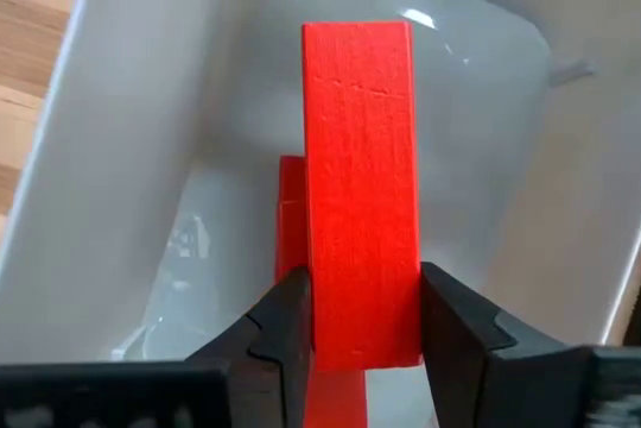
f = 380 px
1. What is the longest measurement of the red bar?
Roughly 8.2 centimeters.
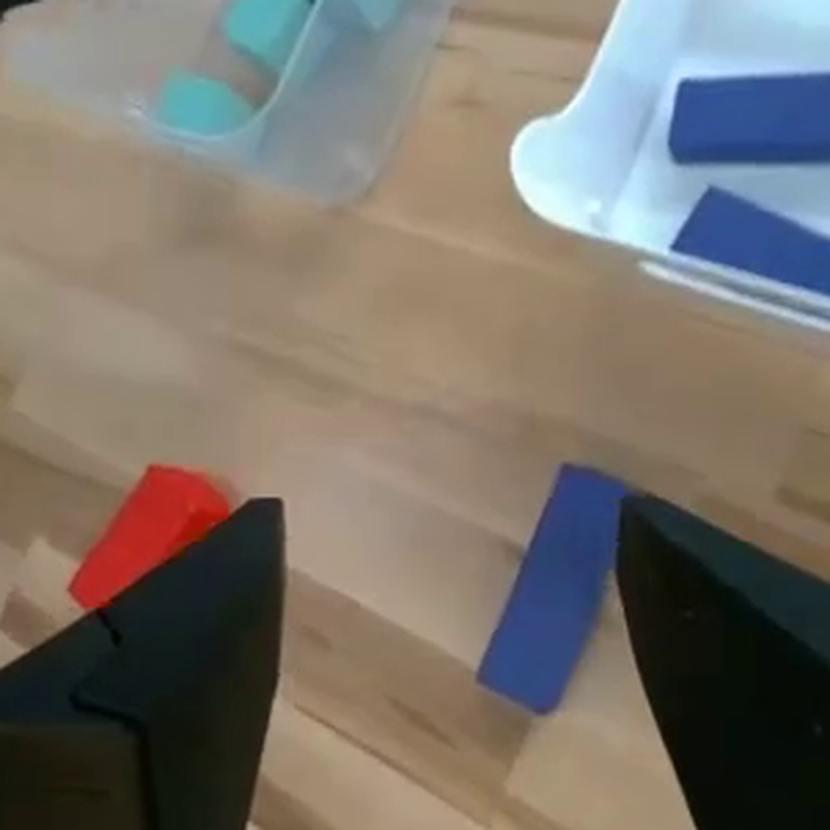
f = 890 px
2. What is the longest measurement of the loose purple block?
Roughly 7.6 centimeters.
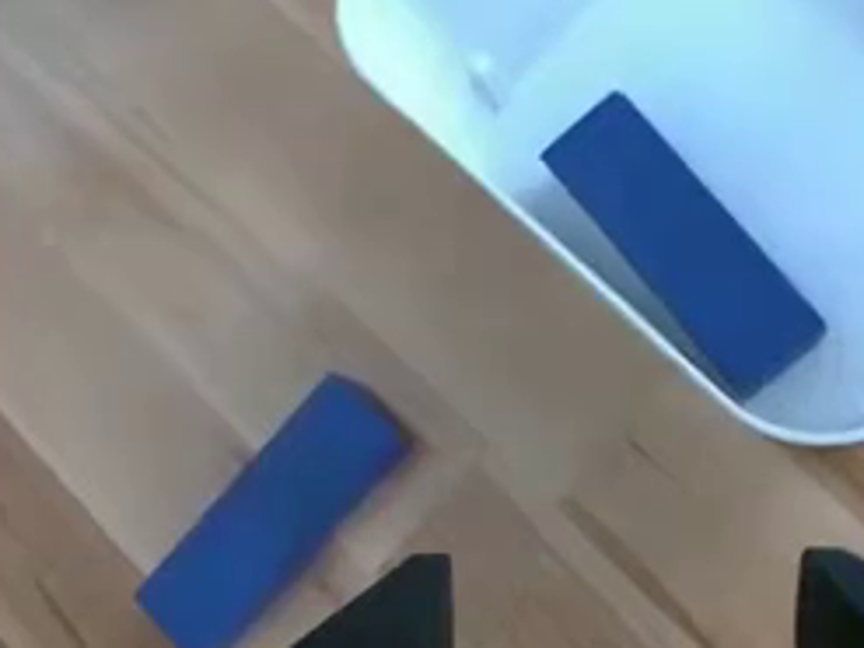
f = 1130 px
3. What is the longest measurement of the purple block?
Roughly 7.5 centimeters.
